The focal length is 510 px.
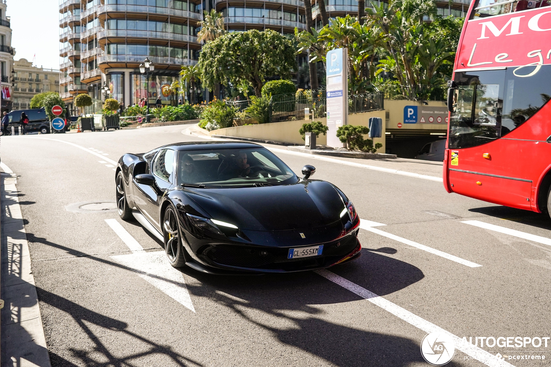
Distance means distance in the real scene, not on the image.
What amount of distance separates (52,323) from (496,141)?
22.5 feet

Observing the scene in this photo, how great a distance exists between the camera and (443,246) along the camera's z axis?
6.16 meters

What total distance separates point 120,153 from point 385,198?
11.8 m

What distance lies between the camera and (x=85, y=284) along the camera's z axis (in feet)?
15.8

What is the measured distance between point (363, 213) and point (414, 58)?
24.5 m

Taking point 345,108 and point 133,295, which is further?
point 345,108

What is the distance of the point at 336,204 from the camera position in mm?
5074

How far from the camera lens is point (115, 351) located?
3.41 m

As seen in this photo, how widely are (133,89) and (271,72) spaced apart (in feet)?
107

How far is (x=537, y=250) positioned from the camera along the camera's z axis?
6027 mm

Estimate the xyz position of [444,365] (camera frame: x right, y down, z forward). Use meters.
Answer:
(1.06, 1.14, 3.18)

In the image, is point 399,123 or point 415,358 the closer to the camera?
point 415,358

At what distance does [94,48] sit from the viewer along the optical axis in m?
72.5

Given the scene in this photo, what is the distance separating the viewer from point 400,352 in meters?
3.35

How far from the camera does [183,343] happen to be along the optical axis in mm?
3523

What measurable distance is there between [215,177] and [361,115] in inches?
848

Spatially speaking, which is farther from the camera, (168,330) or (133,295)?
(133,295)

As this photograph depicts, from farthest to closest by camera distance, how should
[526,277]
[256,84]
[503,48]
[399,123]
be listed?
[256,84]
[399,123]
[503,48]
[526,277]

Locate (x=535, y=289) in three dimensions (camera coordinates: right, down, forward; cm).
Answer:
(237, 96, 461)

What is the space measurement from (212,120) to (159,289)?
25585 millimetres

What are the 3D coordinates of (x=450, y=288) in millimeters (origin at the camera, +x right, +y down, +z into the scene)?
(1594, 957, 4617)

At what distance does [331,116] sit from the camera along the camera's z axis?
2186 cm

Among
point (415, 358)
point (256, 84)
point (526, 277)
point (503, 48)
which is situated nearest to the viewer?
point (415, 358)
